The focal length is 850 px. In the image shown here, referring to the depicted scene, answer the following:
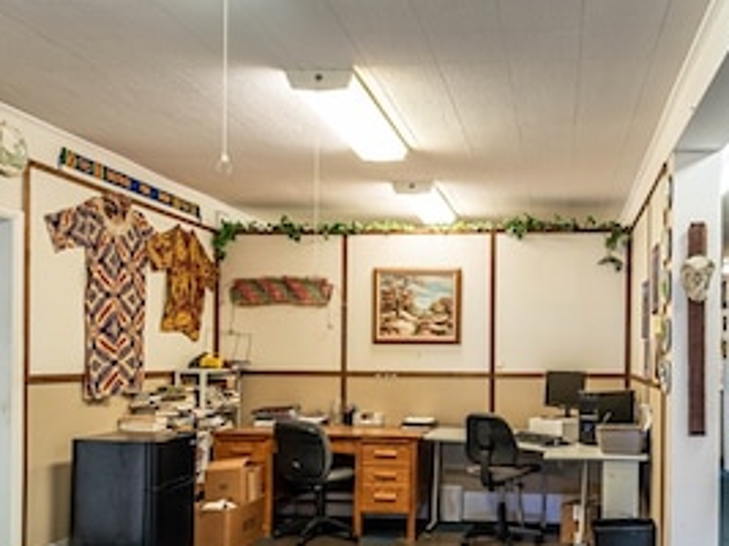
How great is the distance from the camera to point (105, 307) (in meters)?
5.42

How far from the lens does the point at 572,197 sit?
271 inches

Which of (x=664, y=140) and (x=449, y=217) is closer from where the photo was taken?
(x=664, y=140)

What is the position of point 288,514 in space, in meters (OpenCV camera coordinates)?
(-0.60, 1.94, 6.73)

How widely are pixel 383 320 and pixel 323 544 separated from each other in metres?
2.04

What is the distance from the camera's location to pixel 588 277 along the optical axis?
23.0 ft

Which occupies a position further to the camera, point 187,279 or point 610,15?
point 187,279

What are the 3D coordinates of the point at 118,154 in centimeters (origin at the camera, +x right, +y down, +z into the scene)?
(-160, -76, 567)

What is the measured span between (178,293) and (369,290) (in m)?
1.64

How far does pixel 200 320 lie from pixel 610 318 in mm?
3381

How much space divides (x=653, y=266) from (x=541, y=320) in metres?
1.91

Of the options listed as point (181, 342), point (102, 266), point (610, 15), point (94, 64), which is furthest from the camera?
point (181, 342)

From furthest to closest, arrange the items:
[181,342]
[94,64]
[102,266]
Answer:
[181,342]
[102,266]
[94,64]

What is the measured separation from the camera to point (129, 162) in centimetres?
585

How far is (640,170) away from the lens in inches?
227

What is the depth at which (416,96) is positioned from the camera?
4.26 m

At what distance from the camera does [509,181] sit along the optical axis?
622cm

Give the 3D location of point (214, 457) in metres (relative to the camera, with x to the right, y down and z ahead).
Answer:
(-1.13, 1.41, 6.44)

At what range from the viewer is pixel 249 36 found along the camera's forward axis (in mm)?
3513

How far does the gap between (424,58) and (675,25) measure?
104 cm

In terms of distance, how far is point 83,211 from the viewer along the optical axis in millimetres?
5269

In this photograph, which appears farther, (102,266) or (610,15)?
(102,266)

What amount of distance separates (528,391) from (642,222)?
1.79 meters
